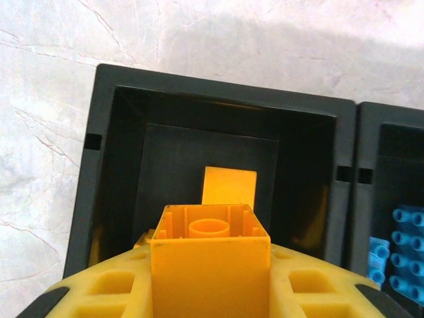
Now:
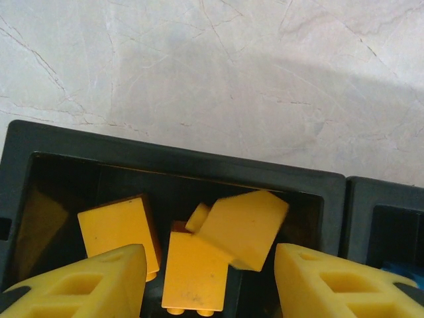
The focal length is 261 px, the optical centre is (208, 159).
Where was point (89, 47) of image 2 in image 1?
[139, 8]
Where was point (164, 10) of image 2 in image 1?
out of view
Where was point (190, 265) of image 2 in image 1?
[224, 178]
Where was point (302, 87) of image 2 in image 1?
[321, 45]
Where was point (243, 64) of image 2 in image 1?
[269, 25]
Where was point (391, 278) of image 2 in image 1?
on the gripper
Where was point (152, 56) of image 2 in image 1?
[192, 17]
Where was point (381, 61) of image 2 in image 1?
[395, 23]
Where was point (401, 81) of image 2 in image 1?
[414, 40]
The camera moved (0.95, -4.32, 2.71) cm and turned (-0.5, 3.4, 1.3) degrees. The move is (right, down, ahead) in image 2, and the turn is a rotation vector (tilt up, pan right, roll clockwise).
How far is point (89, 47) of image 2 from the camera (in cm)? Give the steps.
In image 1: (139, 8)
Lens distortion: small
With the camera's turn undone = (139, 8) rotated by (0.5, -3.4, -1.3) degrees = (118, 4)
Disparity in y = 4 - 47 = -43 px
Pixels from centre = 4 - 159 = -155 px
Depth = (focal length × move down - pixels from centre × move ahead) / disparity = (261 × (-4.32) - (-155) × 2.71) / (-43) = (-1127.52 - (-420.05)) / (-43) = -707.47 / (-43) = 16.5 cm
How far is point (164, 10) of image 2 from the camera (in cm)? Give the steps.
In image 1: out of view, so can't triangulate
Estimated depth ≈ 17.1 cm
